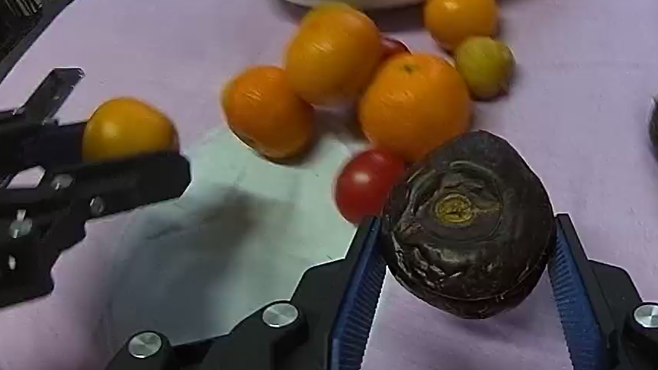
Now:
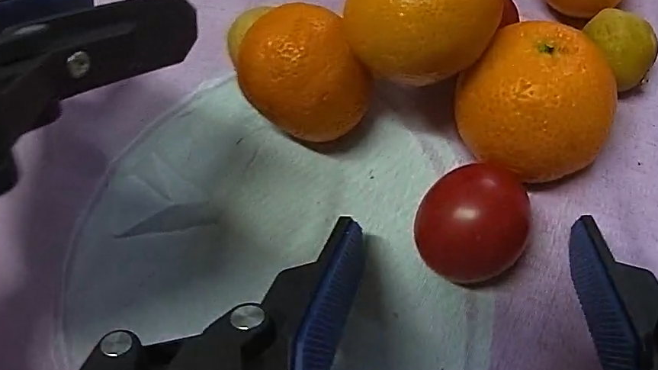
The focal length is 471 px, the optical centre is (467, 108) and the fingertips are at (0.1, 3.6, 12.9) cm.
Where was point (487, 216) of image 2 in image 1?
[375, 179]
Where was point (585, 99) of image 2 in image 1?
[434, 97]
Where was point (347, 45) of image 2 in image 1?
[288, 87]
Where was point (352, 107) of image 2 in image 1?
[299, 128]
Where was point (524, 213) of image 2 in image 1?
[403, 177]
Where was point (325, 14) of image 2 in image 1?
[275, 70]
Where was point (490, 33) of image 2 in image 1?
[370, 64]
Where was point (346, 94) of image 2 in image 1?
[293, 120]
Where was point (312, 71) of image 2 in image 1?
[269, 106]
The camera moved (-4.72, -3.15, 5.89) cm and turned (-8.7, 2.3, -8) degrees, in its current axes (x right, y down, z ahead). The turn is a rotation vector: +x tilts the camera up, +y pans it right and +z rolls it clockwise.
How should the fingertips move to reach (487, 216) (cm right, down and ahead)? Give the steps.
In image 1: (375, 179)
Lens distortion: small
Corrected for the turn = (375, 179) rotated by (8.7, -2.3, 8) degrees = (352, 93)
Parallax in x = 352 − 487 = -135 px
Pixels from centre = 352 − 467 = -115 px
Depth = (focal length × move right − pixels from centre × move ahead) / parallax = (471 × (-4.72) − (-115) × 5.89) / (-135) = (-2223.12 − (-677.35)) / (-135) = -1545.77 / (-135) = 11.5 cm
Right of the camera = (x − centre x) × depth / focal length = (487 − 467) × 11.5 / 471 = 0.5 cm
Down from the camera = (y − centre y) × depth / focal length = (216 − 108) × 11.5 / 471 = 2.6 cm
From the fingertips = (right, down, depth) − fingertips = (0.5, 2.6, 11.5) − (0.1, 3.6, 12.9) = (0.4, -1.0, -1.4) cm
Would closing now pinch that exact spot? maybe
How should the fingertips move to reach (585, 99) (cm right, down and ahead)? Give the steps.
In image 1: (434, 97)
Lens distortion: small
Corrected for the turn = (434, 97) rotated by (8.7, -2.3, 8) degrees = (421, 19)
Parallax in x = 421 − 585 = -164 px
Pixels from centre = 421 − 467 = -46 px
Depth = (focal length × move right − pixels from centre × move ahead) / parallax = (471 × (-4.72) − (-46) × 5.89) / (-164) = (-2223.12 − (-270.94)) / (-164) = -1952.18 / (-164) = 11.9 cm
Right of the camera = (x − centre x) × depth / focal length = (585 − 467) × 11.9 / 471 = 3.0 cm
Down from the camera = (y − centre y) × depth / focal length = (99 − 108) × 11.9 / 471 = -0.2 cm
From the fingertips = (right, down, depth) − fingertips = (3.0, -0.2, 11.9) − (0.1, 3.6, 12.9) = (2.9, -3.8, -1.0) cm
Would closing now pinch that exact spot? no
